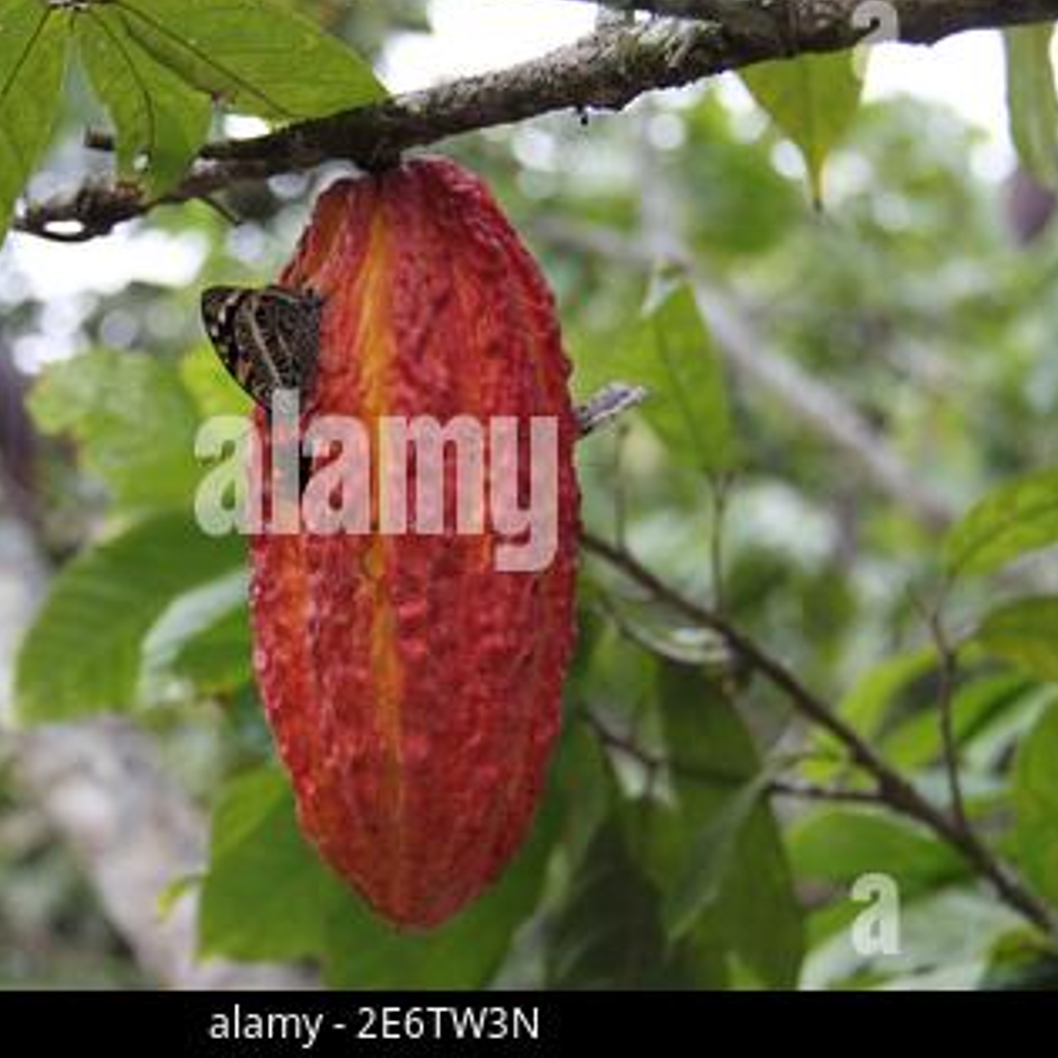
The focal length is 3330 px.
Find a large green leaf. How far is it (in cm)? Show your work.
Location: (727, 834)
Opposite edges: (680, 666), (770, 985)
Apparent size = √((770 - 680)² + (985 - 666)²) = 331 px
Physical size ≈ 10.7 cm
Depth = focal length × physical size / apparent size = 3330 × 10.7 / 331 = 107.6 cm
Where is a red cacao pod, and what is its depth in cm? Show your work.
Location: (421, 609)
Opposite edges: (408, 925), (434, 159)
Apparent size = √((434 - 408)² + (925 - 159)²) = 766 px
Physical size ≈ 18.7 cm
Depth = focal length × physical size / apparent size = 3330 × 18.7 / 766 = 81.3 cm
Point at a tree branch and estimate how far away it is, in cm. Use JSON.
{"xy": [878, 770], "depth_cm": 107.7}
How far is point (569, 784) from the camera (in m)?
1.095
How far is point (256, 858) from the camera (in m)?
1.118
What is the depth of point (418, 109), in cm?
81.0
